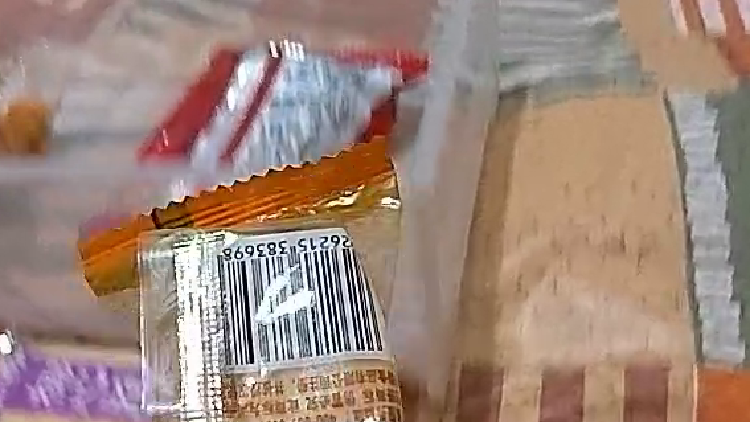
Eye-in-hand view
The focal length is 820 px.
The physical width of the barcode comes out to 0.020 m.
